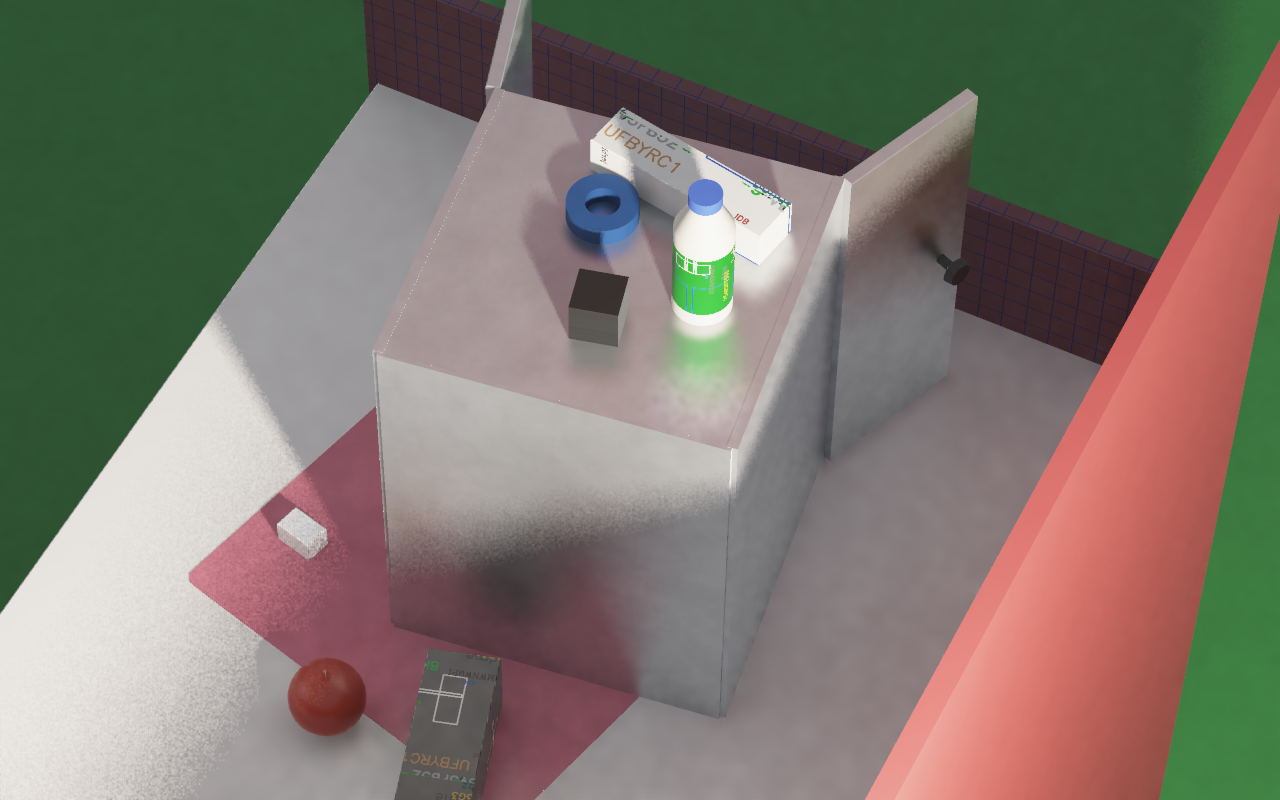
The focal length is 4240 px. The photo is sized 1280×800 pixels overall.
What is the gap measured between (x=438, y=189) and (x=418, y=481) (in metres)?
0.604

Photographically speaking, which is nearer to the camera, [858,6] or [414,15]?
[414,15]

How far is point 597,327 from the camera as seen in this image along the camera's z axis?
3.669 m

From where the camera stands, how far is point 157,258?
5371 millimetres

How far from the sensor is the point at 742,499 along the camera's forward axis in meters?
3.716

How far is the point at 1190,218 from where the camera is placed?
3.584 metres

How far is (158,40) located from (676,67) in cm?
68.4

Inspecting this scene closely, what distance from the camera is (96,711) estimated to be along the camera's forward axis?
395.7 centimetres

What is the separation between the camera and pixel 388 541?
3910 millimetres

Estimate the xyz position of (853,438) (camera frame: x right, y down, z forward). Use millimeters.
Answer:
(208, 38, 4138)

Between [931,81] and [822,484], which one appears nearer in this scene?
[822,484]

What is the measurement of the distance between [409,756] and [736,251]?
55.0cm

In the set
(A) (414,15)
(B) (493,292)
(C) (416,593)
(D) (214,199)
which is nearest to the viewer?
(B) (493,292)

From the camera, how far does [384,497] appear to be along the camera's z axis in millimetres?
3855

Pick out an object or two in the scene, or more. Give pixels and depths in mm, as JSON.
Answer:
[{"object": "block", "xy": [598, 307], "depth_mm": 3655}]

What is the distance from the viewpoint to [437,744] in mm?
3851

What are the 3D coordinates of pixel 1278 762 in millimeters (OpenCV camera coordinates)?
(743, 422, 4936)

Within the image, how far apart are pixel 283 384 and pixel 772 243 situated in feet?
2.167
